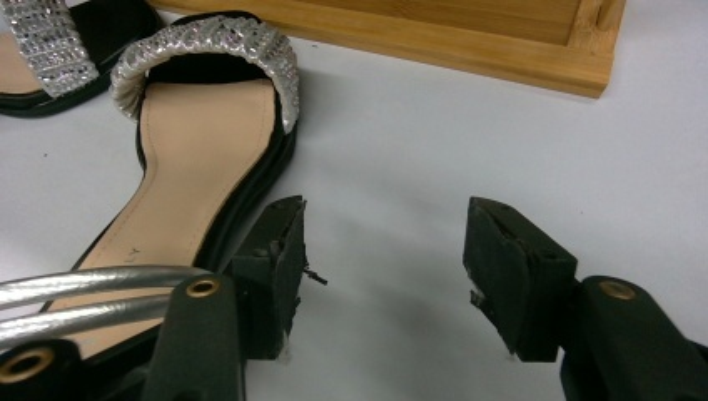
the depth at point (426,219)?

Around 15.6 cm

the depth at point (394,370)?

Around 13.1 cm

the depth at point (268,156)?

Around 16.1 cm

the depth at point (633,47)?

Around 18.0 cm

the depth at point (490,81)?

Around 18.4 cm

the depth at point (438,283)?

Around 14.3 cm

